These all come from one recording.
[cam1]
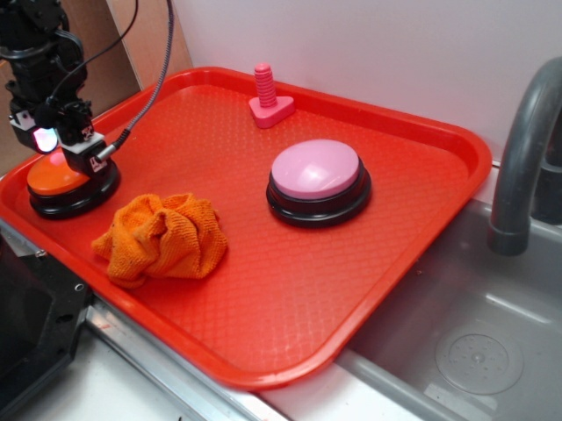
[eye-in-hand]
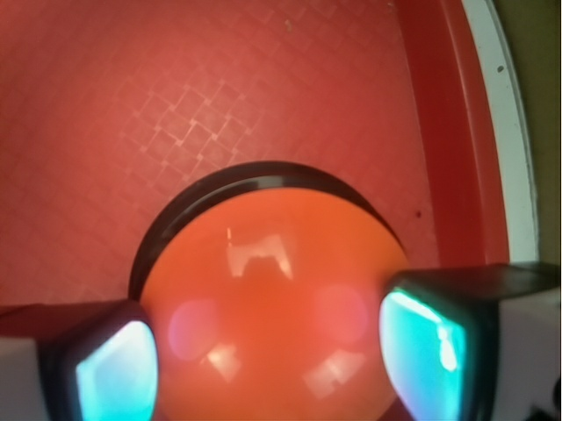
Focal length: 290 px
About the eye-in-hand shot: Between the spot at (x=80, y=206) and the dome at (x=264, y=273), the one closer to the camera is the dome at (x=264, y=273).
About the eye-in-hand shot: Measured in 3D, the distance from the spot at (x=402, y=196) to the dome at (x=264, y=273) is 2.6 in.
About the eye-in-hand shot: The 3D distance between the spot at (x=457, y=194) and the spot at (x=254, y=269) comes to 3.0 in.
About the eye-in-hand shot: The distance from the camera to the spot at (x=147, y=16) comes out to 3.4 in.
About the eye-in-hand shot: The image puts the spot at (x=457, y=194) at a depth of 3.7 in.
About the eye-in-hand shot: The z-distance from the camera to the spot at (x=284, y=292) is 2.6 in.
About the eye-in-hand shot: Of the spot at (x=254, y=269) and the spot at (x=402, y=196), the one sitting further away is the spot at (x=402, y=196).
